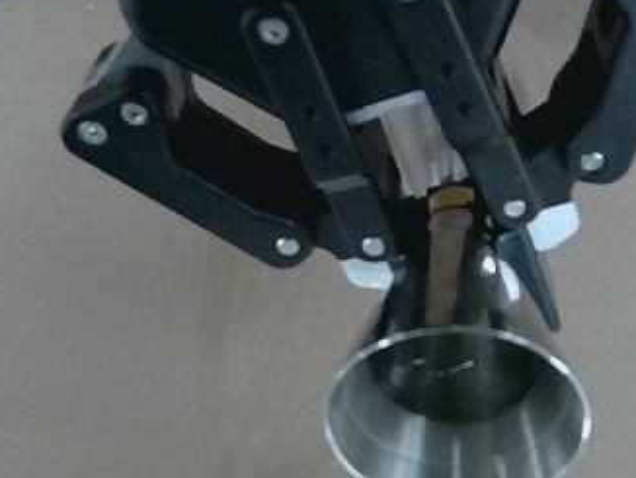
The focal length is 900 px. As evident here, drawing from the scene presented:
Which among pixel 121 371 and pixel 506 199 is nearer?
pixel 506 199

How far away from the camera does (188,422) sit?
413 millimetres

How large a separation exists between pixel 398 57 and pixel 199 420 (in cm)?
28.2

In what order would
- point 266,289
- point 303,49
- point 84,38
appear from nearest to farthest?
point 303,49, point 84,38, point 266,289

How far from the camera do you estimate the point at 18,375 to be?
16.25 inches

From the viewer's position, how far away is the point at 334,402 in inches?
6.33

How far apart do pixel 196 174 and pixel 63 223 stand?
0.697 feet

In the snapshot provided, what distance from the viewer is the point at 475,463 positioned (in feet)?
0.572

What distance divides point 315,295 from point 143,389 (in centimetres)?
9.1

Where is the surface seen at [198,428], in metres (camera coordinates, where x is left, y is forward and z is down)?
(0.054, 0.414, 0.085)

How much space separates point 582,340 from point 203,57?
26.0 cm

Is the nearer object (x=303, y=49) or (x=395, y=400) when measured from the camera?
(x=303, y=49)

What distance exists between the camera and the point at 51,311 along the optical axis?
39.8 cm

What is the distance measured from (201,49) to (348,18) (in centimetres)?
2.8

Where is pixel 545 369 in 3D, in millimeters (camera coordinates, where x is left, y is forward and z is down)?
(-42, 163, 24)

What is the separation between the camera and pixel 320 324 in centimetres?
38.7

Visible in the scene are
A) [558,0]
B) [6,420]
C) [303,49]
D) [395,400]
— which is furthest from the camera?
[6,420]

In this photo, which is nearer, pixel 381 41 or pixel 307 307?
pixel 381 41

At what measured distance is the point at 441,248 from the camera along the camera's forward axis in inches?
7.18

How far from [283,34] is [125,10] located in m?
0.030

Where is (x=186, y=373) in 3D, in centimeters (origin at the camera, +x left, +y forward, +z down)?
(5.8, 40.3, 5.9)

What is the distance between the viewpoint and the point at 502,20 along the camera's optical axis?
15.7 centimetres

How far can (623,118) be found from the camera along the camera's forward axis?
0.549ft
